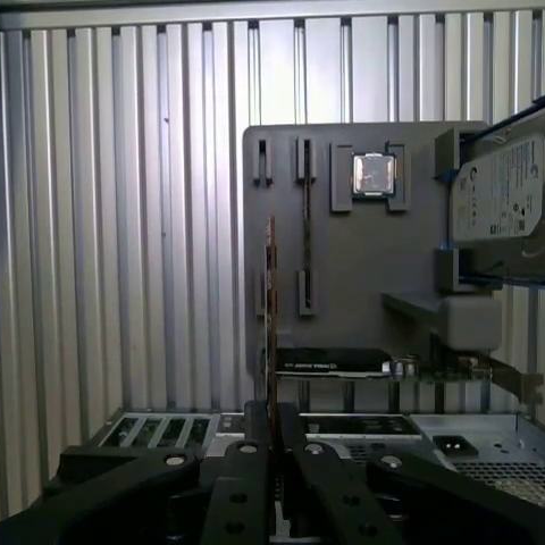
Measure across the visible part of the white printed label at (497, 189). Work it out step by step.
Physical size ≈ 5.8 cm
Edges: (497, 150), (497, 237)
Size in pixels = 237 − 150 = 87 px
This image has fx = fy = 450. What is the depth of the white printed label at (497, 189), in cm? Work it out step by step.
Depth = focal length × physical size / size in pixels = 450 × 5.8 / 87 = 30.0 cm
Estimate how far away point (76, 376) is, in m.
0.398
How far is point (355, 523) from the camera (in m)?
0.076
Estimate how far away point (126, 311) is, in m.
0.394
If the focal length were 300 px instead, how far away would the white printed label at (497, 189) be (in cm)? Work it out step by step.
Depth = focal length × physical size / size in pixels = 300 × 5.8 / 87 = 20.0 cm
